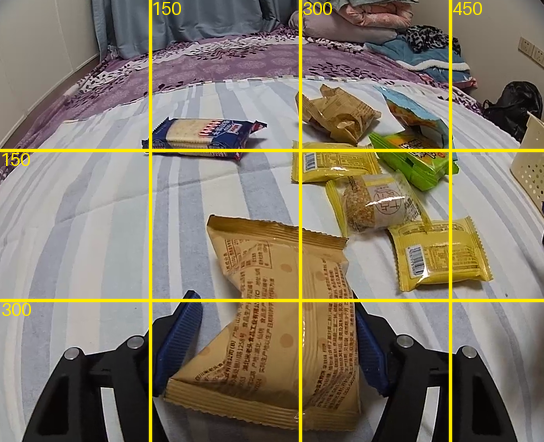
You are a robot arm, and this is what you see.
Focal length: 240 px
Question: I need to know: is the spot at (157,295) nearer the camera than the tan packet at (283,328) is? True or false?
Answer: false

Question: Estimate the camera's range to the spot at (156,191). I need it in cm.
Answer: 18.2 centimeters

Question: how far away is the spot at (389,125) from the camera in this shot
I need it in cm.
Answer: 26.2 centimeters

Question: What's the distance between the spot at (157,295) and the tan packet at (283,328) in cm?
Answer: 8.7 centimeters

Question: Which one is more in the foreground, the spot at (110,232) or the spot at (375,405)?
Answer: the spot at (375,405)

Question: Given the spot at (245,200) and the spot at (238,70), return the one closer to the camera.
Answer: the spot at (245,200)

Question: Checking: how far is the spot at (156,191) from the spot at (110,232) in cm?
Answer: 5.2 centimeters

